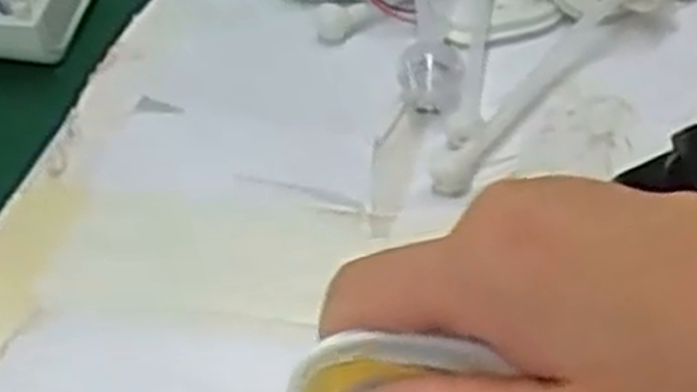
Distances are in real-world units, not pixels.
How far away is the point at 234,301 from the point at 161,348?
0.026m

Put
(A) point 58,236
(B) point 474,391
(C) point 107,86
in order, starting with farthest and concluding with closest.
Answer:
1. (C) point 107,86
2. (A) point 58,236
3. (B) point 474,391

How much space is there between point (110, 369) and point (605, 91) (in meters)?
0.198

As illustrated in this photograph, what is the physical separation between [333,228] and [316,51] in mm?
105

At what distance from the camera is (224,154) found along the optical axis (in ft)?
1.216

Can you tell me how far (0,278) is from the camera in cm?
34.5

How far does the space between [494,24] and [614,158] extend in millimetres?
86

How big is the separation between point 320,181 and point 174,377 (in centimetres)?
8.6

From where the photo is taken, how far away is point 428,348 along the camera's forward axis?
241mm

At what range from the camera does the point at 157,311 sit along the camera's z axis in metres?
0.327

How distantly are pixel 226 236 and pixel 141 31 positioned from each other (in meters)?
0.126

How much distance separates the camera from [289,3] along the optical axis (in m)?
0.447

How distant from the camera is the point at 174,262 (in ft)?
1.112

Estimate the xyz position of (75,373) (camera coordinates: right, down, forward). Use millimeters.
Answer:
(-76, 50, 311)

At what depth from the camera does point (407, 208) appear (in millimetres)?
349

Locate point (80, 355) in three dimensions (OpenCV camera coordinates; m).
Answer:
(-0.075, 0.046, 0.317)

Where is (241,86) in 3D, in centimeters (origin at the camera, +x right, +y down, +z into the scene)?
(-3.9, -4.0, 40.6)

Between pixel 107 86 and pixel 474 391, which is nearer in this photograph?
pixel 474 391

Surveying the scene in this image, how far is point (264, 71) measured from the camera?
413 millimetres

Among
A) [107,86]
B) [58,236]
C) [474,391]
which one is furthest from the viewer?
[107,86]

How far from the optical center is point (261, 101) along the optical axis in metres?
0.399
